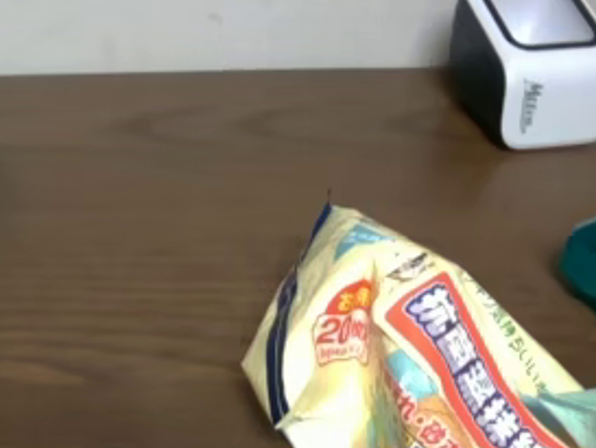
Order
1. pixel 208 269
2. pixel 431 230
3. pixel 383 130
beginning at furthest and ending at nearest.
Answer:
pixel 383 130
pixel 431 230
pixel 208 269

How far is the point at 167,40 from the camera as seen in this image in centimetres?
58.0

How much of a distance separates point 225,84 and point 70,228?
0.716ft

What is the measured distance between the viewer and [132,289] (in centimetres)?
35.2

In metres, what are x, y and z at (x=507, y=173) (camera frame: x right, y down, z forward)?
(0.133, -0.031, 0.474)

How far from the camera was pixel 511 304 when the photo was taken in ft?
1.198

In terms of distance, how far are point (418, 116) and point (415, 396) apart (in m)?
0.334

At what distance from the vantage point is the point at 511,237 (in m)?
0.414

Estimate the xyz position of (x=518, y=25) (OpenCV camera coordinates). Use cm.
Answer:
(14.1, -12.8, 48.6)

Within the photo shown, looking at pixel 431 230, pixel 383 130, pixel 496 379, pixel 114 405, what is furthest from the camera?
pixel 383 130

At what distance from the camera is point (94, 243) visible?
1.259ft

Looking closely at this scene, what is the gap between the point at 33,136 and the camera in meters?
0.481

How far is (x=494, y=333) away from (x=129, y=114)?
0.347 meters

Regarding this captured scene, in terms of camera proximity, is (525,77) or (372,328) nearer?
(372,328)

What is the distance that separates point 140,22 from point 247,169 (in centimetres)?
19.0

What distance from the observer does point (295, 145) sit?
0.489m

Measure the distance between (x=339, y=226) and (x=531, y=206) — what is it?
200mm

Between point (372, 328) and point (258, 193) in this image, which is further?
point (258, 193)

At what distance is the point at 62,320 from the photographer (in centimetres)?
33.0

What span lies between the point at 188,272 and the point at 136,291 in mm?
30

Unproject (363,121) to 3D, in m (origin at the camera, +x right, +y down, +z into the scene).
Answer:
(0.046, -0.073, 0.527)

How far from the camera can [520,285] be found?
37.9 cm

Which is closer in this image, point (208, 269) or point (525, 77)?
point (208, 269)
